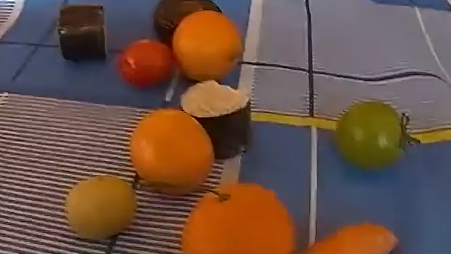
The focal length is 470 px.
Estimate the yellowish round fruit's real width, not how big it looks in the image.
2.9 centimetres
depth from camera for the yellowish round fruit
17.6 centimetres
